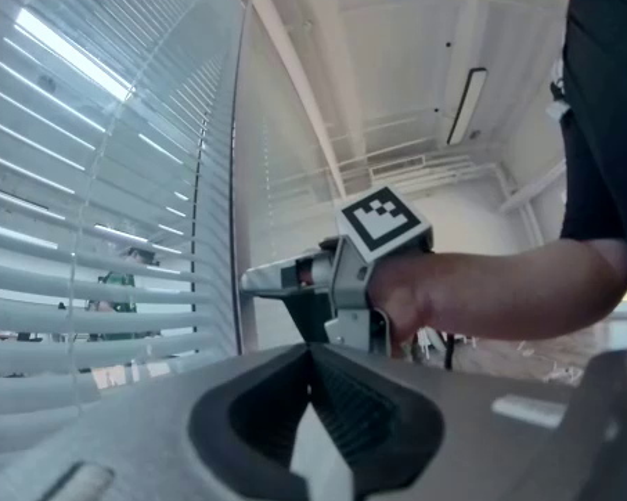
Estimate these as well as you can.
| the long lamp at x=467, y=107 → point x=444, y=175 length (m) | 1.21 |
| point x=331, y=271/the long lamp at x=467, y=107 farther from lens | long lamp at x=467, y=107 |
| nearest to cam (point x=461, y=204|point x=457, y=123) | point x=457, y=123 |
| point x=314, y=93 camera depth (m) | 2.19 |
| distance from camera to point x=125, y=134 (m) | 0.14 |
